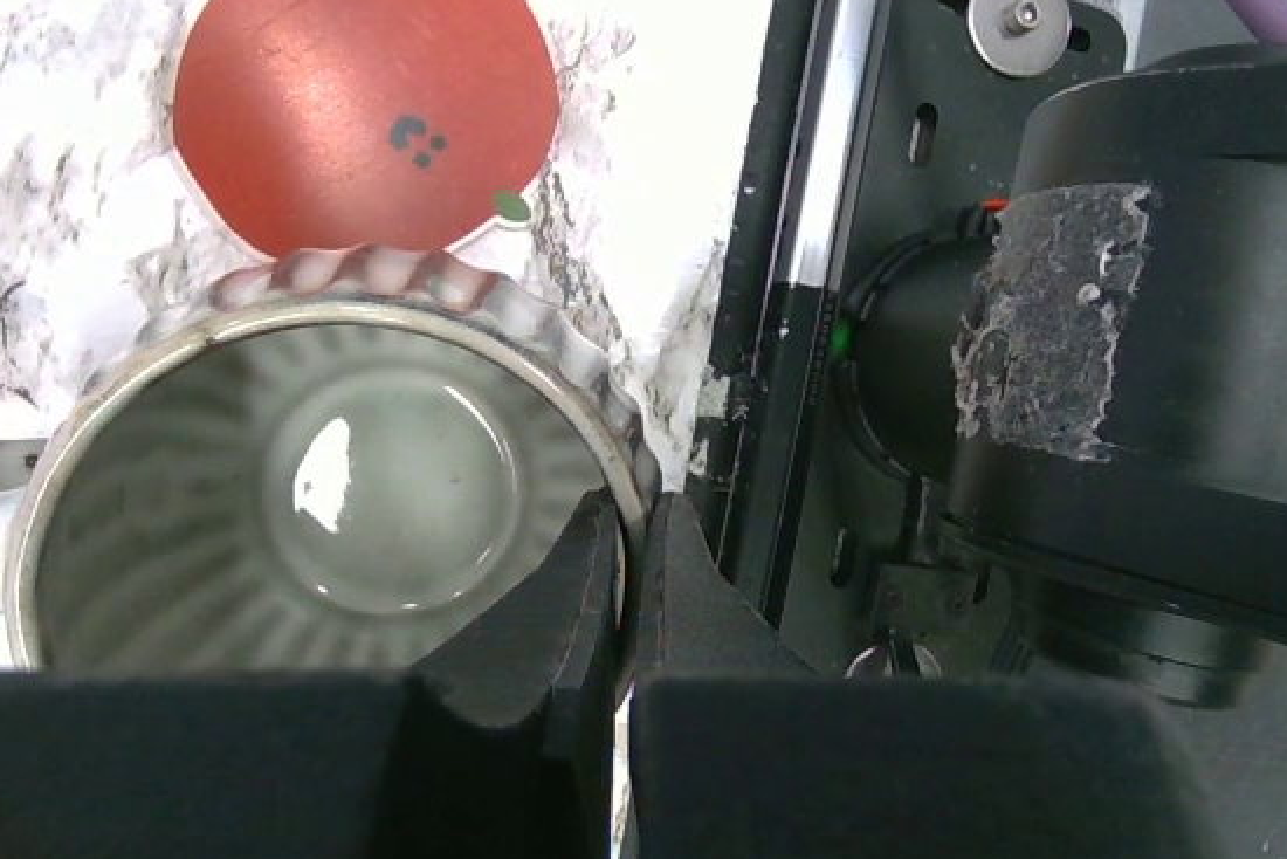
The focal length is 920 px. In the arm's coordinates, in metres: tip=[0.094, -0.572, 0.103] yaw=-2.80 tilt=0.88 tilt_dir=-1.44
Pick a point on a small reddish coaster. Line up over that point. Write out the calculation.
Small reddish coaster: pixel (370, 94)
Where the gripper would land: (574, 466)
Gap right in the image ≈ -0.048 m
Gap up in the image ≈ 0.087 m
Image right, in the arm's axes = (cos(yaw), sin(yaw)) = (cos(-2.80), sin(-2.80)) = (-0.942, -0.335)
Image up, in the arm's axes = (-sin(yaw), cos(yaw)) = (0.335, -0.942)
Move = gap right × image right + gap up × image up = -0.048 × (-0.942, -0.335) + 0.087 × (0.335, -0.942) = (0.074, -0.066) m
New position = tip + move = (0.094, -0.572) + (0.074, -0.066) = (0.168, -0.638) m
Distance to move = √(0.074² + (-0.066)²) = 0.099 m
Lined up to begin with (within 0.02 m)? 0.099 ≥ 0.02, so no
